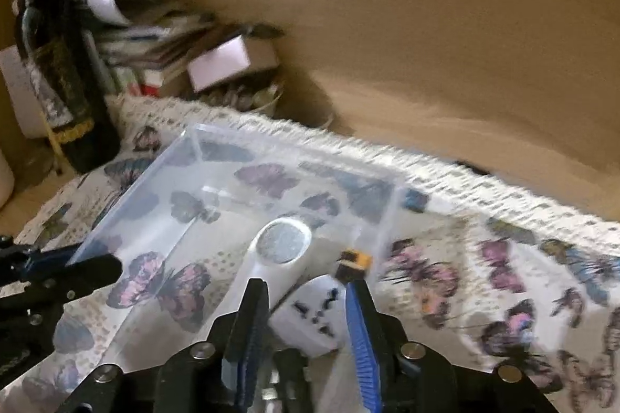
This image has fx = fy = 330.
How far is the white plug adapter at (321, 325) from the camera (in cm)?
17.2
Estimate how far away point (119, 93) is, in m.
0.303
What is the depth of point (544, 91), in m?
0.242
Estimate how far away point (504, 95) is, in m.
0.267
